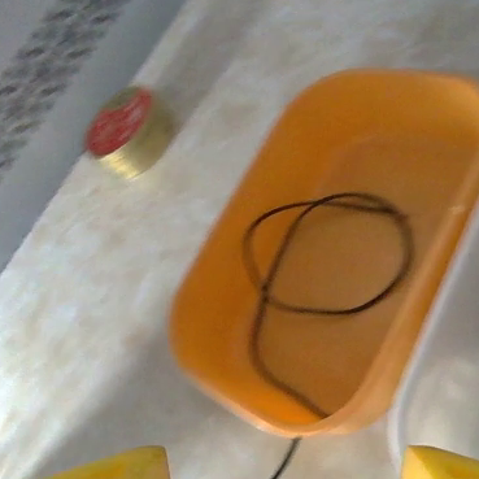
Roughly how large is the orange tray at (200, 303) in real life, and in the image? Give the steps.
Actual size: about 24.6 cm
Edge pixels: (251, 422), (402, 70)
Size in the image = sqrt((402 - 251)^2 + (422 - 70)^2) = 383 px
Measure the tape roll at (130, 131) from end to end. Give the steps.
Actual size: about 8.9 cm
Edge pixels: (106, 164), (157, 97)
Size in the image = sqrt((157 - 106)^2 + (164 - 97)^2) = 84 px
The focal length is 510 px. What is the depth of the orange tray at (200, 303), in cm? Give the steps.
Distance = focal length * actual size / size in the image = 510 * 24.6 / 383 = 32.8 cm
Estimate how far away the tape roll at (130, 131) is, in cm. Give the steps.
Distance = focal length * actual size / size in the image = 510 * 8.9 / 84 = 54.0 cm
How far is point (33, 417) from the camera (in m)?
0.477
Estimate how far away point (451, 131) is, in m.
0.353
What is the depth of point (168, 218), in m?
0.501
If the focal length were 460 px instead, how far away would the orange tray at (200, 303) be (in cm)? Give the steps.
Distance = focal length * actual size / size in the image = 460 * 24.6 / 383 = 29.5 cm
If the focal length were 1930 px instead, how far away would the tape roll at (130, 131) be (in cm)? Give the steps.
Distance = focal length * actual size / size in the image = 1930 * 8.9 / 84 = 204.5 cm
